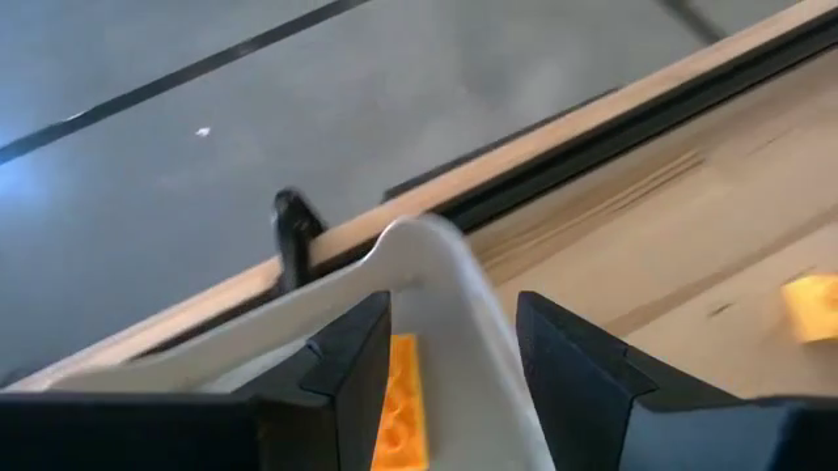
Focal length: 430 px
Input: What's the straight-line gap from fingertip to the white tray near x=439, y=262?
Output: 0.116 meters
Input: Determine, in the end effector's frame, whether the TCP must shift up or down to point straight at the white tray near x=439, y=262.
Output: down
